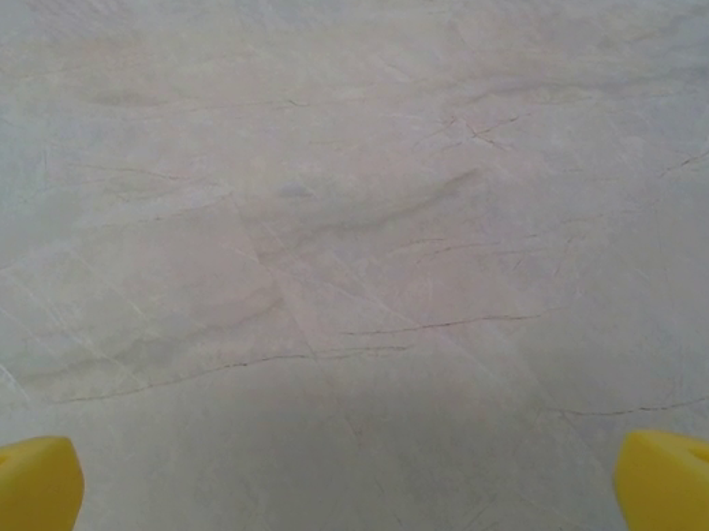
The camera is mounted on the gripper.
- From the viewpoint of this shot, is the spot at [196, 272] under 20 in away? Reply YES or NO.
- YES.
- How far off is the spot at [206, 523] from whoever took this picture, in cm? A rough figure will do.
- 14 cm.
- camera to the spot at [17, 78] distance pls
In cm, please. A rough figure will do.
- 29 cm.
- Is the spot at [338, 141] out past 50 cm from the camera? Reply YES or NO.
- NO.
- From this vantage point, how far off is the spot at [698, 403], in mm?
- 158 mm.
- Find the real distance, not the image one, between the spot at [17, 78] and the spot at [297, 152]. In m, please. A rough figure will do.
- 0.18 m.
